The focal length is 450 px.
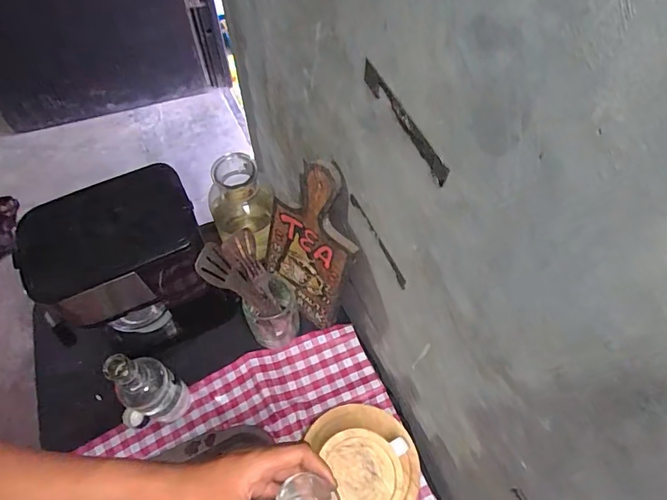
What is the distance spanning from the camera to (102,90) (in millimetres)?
1859

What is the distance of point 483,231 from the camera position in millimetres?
296

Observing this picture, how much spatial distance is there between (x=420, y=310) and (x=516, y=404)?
0.451 feet

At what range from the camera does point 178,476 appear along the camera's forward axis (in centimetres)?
36.3

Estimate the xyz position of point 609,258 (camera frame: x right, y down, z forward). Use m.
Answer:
(0.125, 0.004, 0.210)

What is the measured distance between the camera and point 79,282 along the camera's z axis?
483mm

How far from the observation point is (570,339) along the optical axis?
262 mm

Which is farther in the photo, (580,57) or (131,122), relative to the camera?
(131,122)

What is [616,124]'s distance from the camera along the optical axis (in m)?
0.181

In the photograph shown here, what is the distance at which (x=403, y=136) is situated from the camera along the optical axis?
0.348m

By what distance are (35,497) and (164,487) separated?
0.105 meters

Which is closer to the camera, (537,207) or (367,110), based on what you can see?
(537,207)

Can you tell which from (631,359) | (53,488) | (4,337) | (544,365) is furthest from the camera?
(4,337)

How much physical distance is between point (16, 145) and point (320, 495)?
1.942m

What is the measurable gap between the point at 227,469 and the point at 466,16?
0.366 m

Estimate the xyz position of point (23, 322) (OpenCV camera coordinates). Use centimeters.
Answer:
(-102.9, 23.9, 144.3)

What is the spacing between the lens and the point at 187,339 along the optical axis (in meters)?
0.692

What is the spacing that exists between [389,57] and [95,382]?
2.009 feet

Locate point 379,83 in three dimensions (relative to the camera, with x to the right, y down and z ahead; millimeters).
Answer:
(35, -130, 350)

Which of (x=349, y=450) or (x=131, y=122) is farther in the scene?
(x=131, y=122)

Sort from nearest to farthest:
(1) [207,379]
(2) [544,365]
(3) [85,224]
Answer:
(2) [544,365] < (3) [85,224] < (1) [207,379]

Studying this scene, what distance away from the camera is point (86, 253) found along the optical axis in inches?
19.94

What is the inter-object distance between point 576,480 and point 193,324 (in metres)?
0.544
